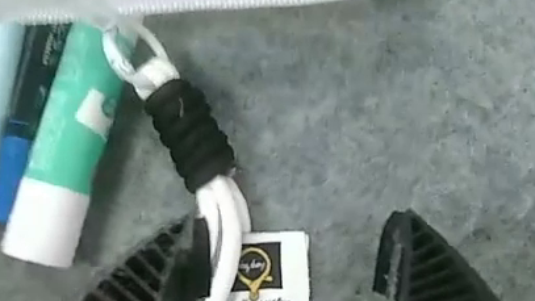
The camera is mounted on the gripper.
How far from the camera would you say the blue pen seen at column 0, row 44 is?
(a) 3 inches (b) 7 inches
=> b
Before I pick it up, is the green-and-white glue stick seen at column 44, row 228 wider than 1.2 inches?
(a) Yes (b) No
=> b
